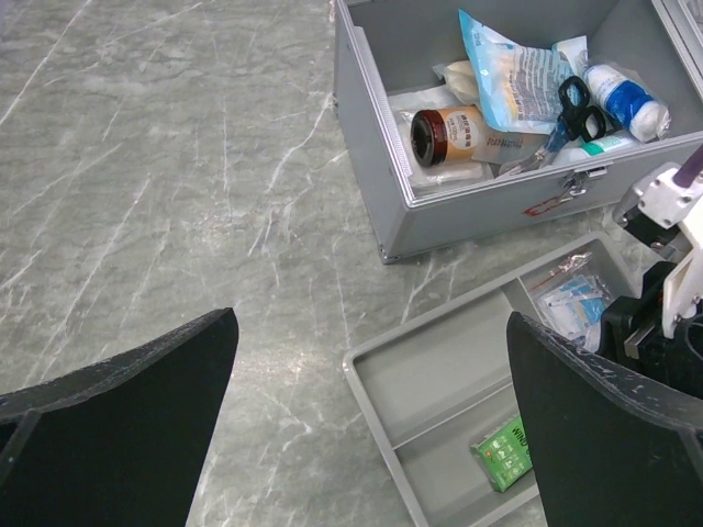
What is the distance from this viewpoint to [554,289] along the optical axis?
377 mm

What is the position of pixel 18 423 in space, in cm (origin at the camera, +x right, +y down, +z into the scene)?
(-4.5, 2.2, 6.7)

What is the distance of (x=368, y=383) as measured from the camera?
35.6 cm

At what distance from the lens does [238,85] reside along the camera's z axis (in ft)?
1.39

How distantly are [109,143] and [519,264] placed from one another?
351 mm

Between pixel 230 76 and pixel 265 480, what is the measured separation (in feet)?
1.09

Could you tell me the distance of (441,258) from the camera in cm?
38.8

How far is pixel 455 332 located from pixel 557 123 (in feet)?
0.65

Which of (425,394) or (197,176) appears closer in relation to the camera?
(425,394)

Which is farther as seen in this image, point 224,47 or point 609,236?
point 224,47

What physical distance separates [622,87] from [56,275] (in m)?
0.47

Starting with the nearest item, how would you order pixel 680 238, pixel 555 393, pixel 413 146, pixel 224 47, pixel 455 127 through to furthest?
pixel 555 393 → pixel 680 238 → pixel 455 127 → pixel 413 146 → pixel 224 47

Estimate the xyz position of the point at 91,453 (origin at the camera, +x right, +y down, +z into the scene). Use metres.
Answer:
(-0.043, 0.032, 0.082)

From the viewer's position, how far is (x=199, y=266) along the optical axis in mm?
376

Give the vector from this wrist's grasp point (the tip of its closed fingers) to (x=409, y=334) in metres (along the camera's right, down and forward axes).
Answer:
(0.039, 0.037, 0.219)

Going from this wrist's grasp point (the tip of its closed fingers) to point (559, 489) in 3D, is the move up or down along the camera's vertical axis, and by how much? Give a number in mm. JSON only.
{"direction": "down", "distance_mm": 32}

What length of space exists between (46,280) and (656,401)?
0.40 metres

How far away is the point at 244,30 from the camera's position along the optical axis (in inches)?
17.31

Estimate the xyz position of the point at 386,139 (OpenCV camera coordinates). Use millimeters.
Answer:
(21, -73, 280)

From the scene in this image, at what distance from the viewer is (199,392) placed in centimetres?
12.4

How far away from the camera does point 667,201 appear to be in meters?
0.21

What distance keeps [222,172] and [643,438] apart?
0.38m

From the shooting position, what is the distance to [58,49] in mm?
422

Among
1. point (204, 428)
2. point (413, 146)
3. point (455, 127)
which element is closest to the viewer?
point (204, 428)

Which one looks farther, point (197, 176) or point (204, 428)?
point (197, 176)

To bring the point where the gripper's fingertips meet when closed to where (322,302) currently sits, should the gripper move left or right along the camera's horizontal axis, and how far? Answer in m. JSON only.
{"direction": "left", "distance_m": 0.028}

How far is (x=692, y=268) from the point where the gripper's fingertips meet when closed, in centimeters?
16.7
